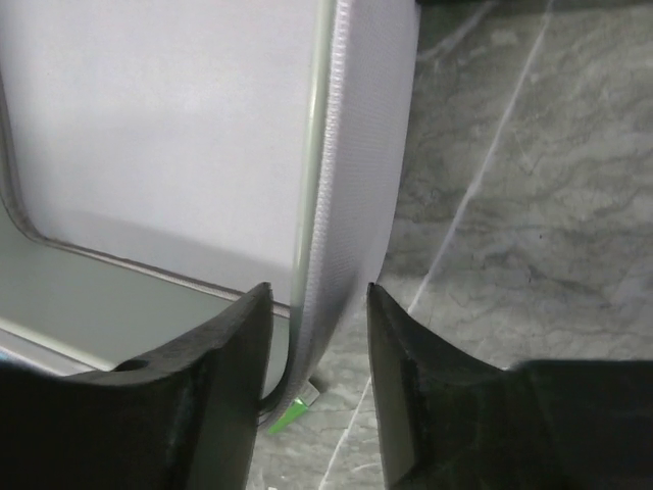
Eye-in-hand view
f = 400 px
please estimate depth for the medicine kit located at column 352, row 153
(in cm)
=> about 11cm
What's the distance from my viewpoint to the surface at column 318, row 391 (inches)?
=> about 9in
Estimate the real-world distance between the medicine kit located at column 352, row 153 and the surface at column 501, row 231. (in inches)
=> about 3in
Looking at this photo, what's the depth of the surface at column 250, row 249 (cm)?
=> about 20cm
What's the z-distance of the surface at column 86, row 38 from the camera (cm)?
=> about 21cm
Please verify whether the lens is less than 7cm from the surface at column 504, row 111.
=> no
